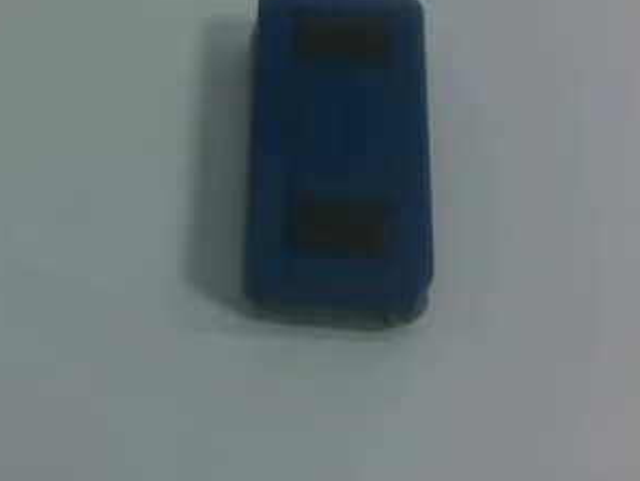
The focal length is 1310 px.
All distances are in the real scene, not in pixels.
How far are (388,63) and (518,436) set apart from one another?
115 mm

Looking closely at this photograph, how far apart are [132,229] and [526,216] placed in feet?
0.401

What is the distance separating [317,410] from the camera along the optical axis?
1.248ft

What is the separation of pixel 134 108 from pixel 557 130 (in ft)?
0.443

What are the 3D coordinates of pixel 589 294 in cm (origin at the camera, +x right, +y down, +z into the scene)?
(8.0, 1.6, 40.6)

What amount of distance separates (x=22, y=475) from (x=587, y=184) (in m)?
0.194

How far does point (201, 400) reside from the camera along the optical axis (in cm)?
37.8

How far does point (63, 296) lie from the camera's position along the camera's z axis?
0.389m

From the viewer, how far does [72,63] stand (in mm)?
424

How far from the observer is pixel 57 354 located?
38.0cm

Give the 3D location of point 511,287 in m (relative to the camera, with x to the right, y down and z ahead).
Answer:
(0.057, 0.014, 0.405)

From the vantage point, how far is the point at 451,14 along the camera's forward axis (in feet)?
1.458

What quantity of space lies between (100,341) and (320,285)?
68mm

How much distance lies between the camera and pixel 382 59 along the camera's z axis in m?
0.400

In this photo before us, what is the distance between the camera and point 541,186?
420 millimetres

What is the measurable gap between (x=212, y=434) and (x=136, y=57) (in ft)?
0.430

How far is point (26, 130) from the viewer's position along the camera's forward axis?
0.411 meters

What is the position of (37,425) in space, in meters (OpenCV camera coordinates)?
(-0.080, 0.053, 0.368)
